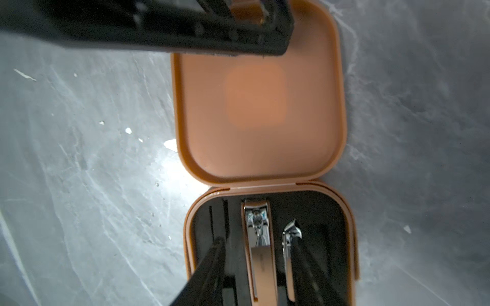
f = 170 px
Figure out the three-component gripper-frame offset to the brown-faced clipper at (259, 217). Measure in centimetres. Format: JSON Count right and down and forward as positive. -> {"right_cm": 0.5, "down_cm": -0.5, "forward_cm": 1.6}
